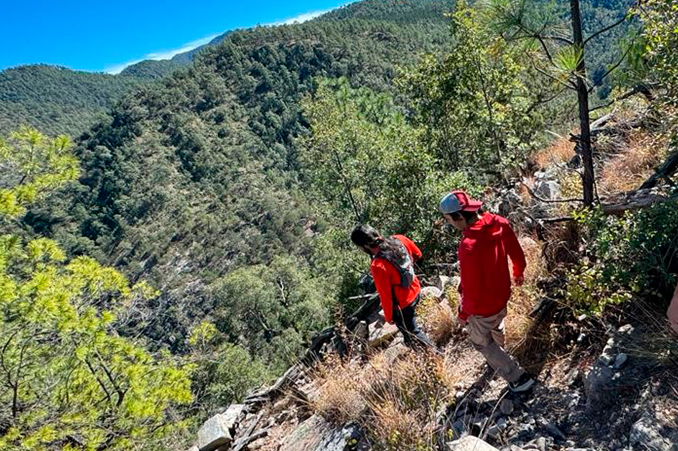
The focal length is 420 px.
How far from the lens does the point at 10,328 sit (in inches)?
209

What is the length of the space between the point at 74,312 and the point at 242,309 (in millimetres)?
26115

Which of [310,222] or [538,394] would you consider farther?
[310,222]

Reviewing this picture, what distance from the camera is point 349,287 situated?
1347cm

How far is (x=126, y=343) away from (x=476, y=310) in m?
5.97

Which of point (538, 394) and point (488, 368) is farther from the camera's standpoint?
point (488, 368)

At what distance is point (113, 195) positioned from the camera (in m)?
77.3

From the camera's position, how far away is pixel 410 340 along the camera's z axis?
403cm

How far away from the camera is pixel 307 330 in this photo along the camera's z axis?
90.1 ft

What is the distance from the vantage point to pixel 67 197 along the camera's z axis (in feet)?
257

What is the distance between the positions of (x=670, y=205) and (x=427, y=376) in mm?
1966

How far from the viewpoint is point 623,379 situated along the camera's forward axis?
2369mm

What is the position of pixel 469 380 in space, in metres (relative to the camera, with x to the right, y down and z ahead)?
(1.03, 1.22, 3.31)

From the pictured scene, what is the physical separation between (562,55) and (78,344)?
654 cm

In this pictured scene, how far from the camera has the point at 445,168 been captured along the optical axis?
11.1m

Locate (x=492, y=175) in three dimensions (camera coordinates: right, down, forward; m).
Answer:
(3.40, -1.10, 9.24)

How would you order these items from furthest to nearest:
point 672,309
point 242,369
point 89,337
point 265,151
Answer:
1. point 265,151
2. point 242,369
3. point 89,337
4. point 672,309

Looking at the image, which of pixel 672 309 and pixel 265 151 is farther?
pixel 265 151

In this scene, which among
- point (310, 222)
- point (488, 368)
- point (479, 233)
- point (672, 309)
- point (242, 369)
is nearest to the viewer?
point (672, 309)

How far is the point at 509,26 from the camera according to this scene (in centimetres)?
299

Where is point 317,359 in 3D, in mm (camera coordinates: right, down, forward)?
(-239, 1523, 4824)

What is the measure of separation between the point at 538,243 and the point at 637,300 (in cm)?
139

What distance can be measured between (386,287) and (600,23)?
3098 inches
